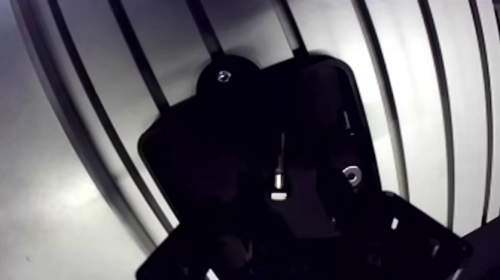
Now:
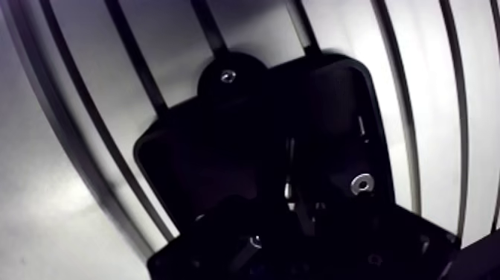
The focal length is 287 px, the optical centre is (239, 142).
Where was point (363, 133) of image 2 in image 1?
[348, 127]
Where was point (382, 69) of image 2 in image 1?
[364, 69]
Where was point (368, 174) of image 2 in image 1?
[356, 167]
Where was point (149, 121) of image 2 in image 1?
[153, 119]
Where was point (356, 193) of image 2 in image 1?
[345, 183]
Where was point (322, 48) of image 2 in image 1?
[309, 49]
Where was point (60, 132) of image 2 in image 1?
[68, 129]
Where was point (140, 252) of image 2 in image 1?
[141, 243]
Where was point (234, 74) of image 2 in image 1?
[229, 74]
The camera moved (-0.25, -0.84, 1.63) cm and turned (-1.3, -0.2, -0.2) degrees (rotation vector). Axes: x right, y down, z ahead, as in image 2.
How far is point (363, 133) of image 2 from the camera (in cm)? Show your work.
Same point in image 1: (348, 127)
Lens distortion: too large to triangulate
Estimated depth ~ 16.2 cm
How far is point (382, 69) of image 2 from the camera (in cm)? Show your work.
Same point in image 1: (364, 69)
Lens distortion: too large to triangulate
Estimated depth ~ 15.7 cm
